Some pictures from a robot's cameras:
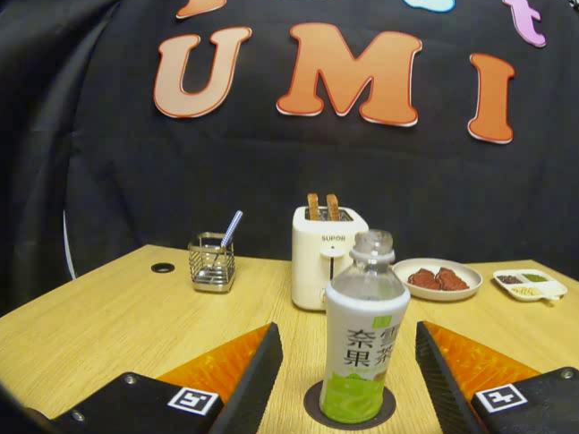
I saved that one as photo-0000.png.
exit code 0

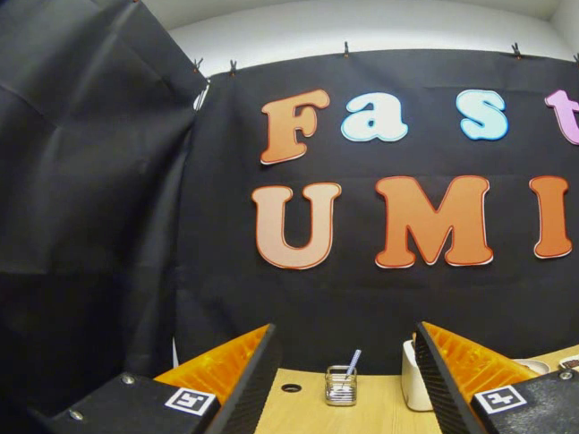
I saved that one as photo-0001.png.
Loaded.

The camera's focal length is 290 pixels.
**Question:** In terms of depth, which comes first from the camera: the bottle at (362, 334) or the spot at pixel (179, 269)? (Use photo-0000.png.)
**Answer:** The bottle at (362, 334).

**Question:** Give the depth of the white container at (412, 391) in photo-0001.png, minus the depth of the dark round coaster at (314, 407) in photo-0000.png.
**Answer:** 227 mm.

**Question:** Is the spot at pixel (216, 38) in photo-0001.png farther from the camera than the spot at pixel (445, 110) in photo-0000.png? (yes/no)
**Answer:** Yes.

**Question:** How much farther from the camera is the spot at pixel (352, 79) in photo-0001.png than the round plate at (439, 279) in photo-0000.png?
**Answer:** 522 mm.

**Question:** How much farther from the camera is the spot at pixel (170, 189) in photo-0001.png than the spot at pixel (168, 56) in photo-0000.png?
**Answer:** 366 mm.

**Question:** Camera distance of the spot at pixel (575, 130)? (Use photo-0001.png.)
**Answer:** Approximately 614 mm.

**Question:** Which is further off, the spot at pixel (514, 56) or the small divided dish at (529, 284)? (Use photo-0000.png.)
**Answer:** The spot at pixel (514, 56).

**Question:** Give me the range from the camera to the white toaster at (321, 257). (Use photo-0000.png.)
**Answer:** Approximately 394 mm.

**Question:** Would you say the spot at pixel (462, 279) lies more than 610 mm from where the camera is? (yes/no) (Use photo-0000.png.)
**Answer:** No.

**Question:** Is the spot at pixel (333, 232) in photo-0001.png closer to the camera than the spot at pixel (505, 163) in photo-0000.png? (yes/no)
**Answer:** No.

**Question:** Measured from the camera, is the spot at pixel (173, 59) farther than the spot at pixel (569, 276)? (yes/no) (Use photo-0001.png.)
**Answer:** Yes.

